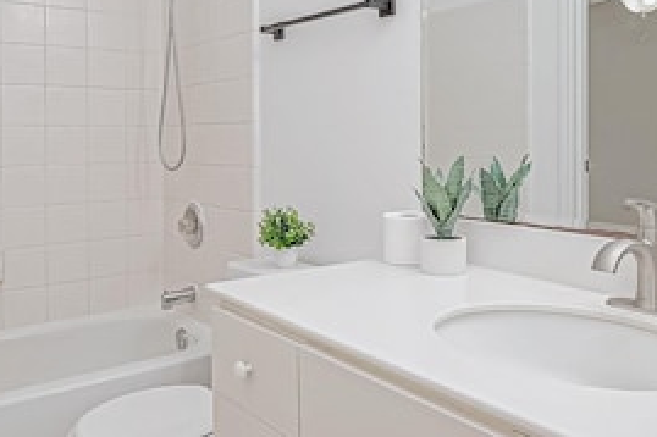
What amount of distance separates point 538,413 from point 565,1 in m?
0.88

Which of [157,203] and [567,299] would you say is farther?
[157,203]

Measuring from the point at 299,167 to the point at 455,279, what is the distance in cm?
75

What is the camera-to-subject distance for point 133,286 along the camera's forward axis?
109 inches

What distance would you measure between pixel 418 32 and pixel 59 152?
161cm

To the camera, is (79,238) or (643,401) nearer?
(643,401)

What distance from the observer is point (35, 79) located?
7.88ft

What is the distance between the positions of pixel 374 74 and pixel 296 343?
2.70 ft

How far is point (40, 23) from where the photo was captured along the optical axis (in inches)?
93.9

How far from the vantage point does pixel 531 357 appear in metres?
1.20

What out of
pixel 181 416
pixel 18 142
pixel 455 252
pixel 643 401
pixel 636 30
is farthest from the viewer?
pixel 18 142

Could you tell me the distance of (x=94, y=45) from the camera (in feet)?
8.28

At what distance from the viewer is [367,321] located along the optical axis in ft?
3.65

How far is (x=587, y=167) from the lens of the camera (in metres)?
1.29

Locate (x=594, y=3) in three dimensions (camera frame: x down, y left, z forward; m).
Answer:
(-0.43, -0.53, 1.23)

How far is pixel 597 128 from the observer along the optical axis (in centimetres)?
127

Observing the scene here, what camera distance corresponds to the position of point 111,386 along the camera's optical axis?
2.06 m

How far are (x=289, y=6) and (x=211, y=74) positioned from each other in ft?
1.82

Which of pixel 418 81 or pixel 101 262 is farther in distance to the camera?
pixel 101 262

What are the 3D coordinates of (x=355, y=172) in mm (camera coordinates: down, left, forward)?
(-140, -72, 1790)

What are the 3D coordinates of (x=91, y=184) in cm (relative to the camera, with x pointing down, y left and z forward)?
(-15, 96, 260)

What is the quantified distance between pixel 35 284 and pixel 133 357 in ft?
1.54

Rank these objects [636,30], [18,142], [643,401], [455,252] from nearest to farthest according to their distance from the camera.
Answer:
[643,401], [636,30], [455,252], [18,142]
